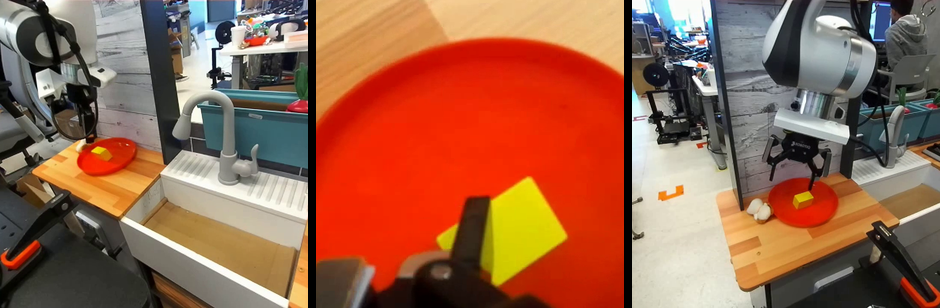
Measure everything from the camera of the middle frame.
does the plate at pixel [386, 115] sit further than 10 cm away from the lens yes
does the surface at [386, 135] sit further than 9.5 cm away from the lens yes
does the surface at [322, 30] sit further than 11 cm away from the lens yes
